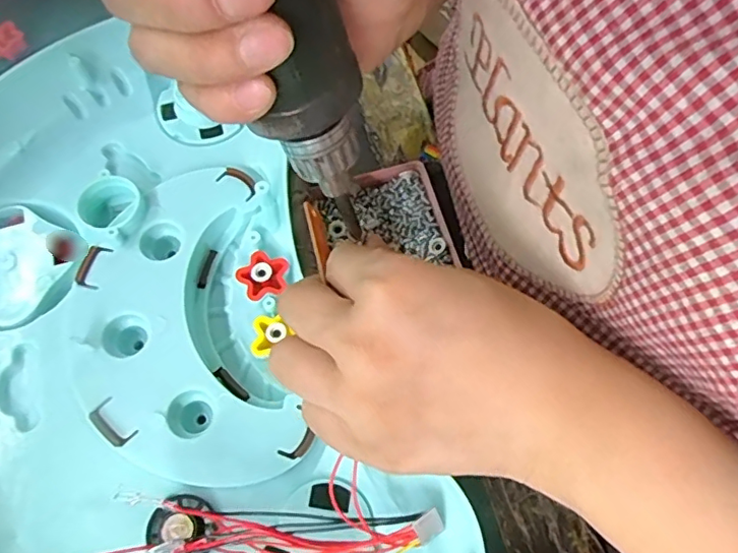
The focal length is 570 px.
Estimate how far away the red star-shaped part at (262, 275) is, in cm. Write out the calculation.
Opposite edges: (235, 272), (287, 272)
Actual size ≈ 2.7 cm
Size in the image = 287 - 235 = 52 px
Distance = focal length * actual size / size in the image = 570 * 2.7 / 52 = 29.6 cm
